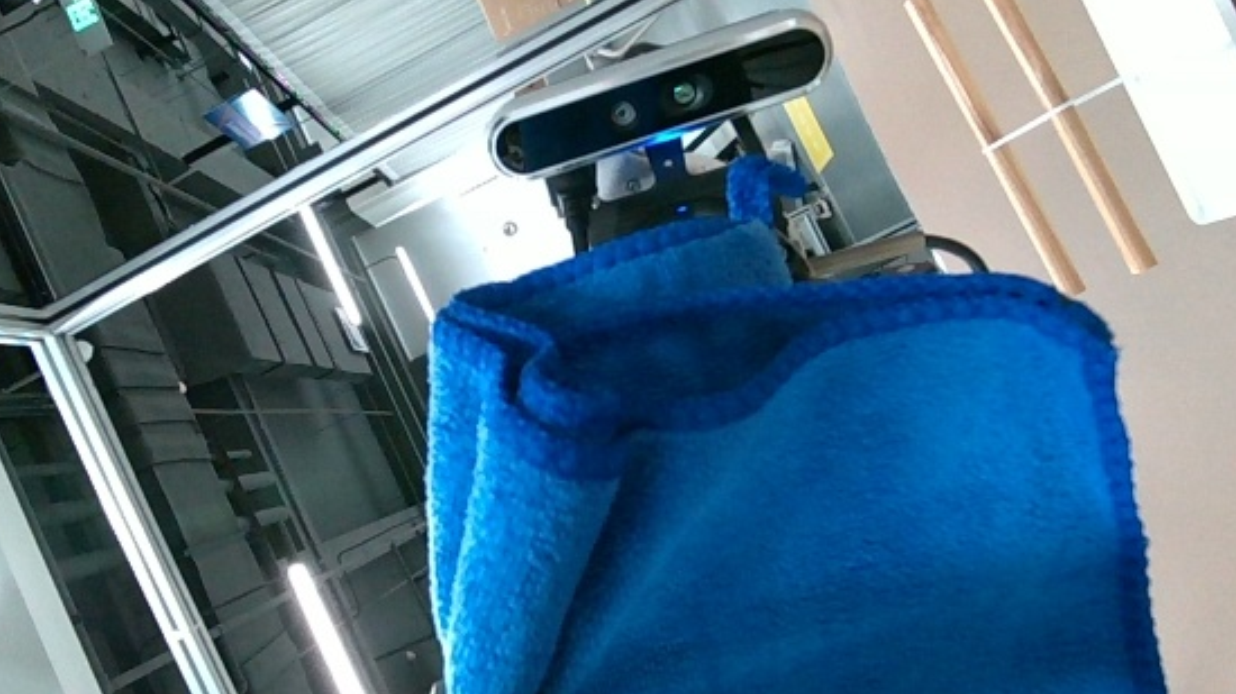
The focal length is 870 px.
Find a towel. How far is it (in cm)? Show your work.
Pixel: (792, 544)
Edges: (434, 574), (1144, 574)
Size in pixels = 1144 - 434 = 710 px
Real size ~ 11.8 cm
Depth = focal length * real size / size in pixels = 870 * 11.8 / 710 = 14.5 cm
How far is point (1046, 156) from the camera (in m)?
0.76
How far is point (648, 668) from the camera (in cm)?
14.0
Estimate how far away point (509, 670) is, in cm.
12.6
